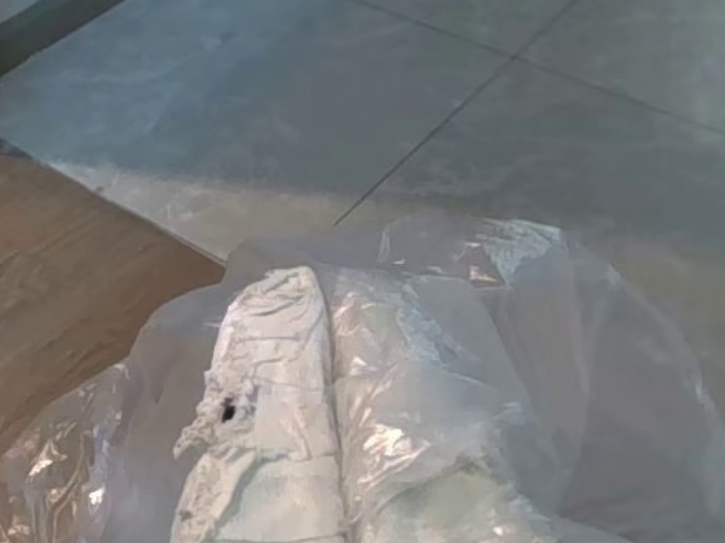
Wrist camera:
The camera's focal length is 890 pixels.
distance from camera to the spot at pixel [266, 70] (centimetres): 139
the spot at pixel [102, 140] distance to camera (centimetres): 124
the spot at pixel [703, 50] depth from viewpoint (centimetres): 150
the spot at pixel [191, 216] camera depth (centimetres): 114
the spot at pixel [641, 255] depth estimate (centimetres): 115
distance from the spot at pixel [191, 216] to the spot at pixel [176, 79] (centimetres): 32
